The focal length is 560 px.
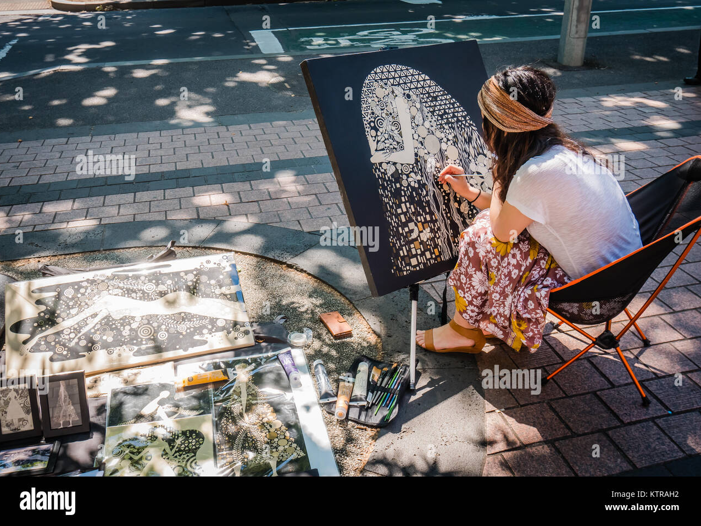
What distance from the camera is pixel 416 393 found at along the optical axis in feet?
9.40

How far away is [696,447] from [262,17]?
11954 mm

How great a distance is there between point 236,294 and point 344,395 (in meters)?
0.91

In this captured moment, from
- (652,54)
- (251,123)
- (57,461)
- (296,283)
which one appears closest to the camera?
(57,461)

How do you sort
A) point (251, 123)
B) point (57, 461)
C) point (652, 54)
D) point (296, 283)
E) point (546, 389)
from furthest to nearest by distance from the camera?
point (652, 54)
point (251, 123)
point (296, 283)
point (546, 389)
point (57, 461)

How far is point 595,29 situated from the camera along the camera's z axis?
10.6 metres

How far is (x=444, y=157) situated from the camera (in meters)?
2.89

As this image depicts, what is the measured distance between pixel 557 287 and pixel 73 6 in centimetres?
1413

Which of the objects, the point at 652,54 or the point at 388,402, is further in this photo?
the point at 652,54

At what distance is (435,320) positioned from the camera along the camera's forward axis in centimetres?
341

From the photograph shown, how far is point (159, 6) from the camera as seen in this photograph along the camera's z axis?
13366 millimetres

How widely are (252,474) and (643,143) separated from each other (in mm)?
5369

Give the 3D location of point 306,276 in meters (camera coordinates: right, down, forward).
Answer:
(-0.29, 0.09, 3.77)

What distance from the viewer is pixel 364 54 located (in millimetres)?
2647

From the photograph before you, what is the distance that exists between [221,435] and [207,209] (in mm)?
2498

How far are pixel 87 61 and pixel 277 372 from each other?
781cm

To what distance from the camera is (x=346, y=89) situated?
256cm

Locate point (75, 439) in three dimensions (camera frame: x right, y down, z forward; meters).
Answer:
(-1.21, 0.78, 2.46)

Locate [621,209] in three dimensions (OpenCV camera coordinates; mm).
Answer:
(1240, -244, 2563)

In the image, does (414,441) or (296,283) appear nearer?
(414,441)

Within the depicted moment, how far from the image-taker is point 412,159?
2.77 meters

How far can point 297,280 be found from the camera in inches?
147
